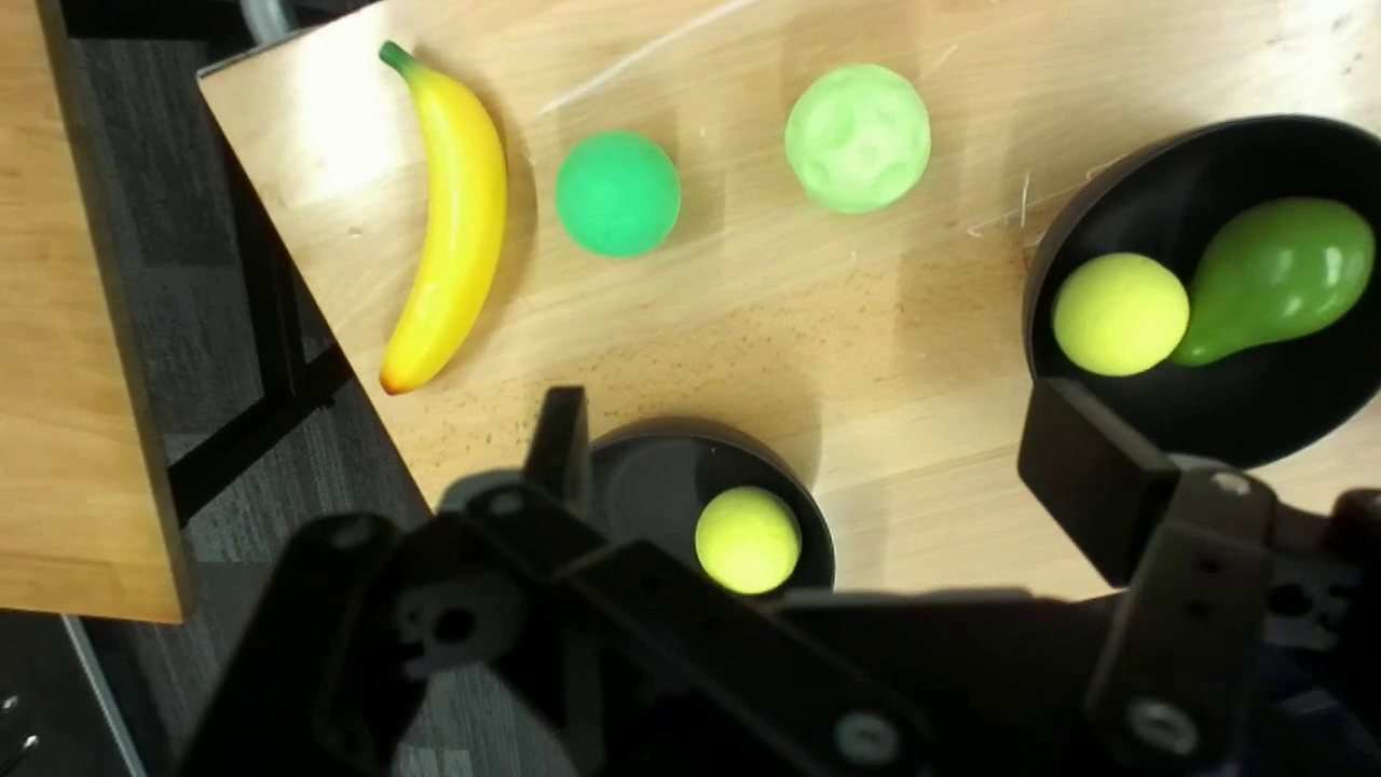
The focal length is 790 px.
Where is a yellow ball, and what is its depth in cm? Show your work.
Position in the image: (1119, 314)
Opposite edges: (1075, 270), (1165, 360)
Apparent span = sqrt((1165 - 1075)**2 + (360 - 270)**2) = 127 px
Actual span ~ 5.6 cm
Distance from the camera = focal length * actual span / apparent span = 790 * 5.6 / 127 = 34.8 cm
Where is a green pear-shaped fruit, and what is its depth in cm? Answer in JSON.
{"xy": [1285, 270], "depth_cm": 33.8}
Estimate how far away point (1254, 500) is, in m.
0.12
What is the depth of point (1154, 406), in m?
0.40
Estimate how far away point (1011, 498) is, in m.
0.45
